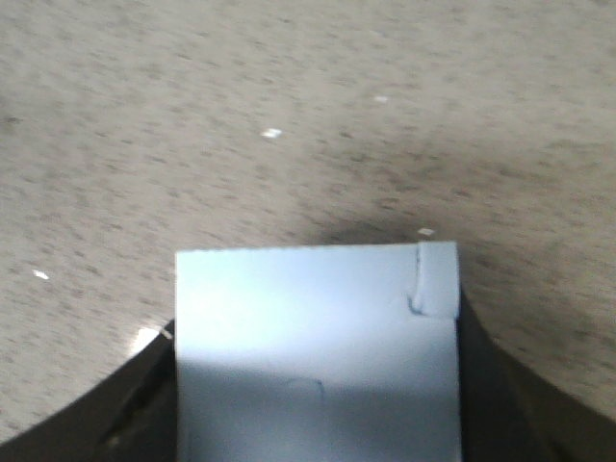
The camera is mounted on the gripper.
Operator: What's the z-distance of the spot at (134, 267) from the camera? In cm, please.
Robot: 21.8
Operator: what's the real distance the spot at (488, 182) to the spot at (508, 412)
In cm, please.
Robot: 14.6
Operator: Please estimate how far the spot at (341, 202) lies from the spot at (599, 72). In cm, please.
Robot: 12.4
Operator: Is the spot at (131, 99) nearer to the camera than the spot at (508, 412), or the other way round?
Robot: spot at (508, 412)
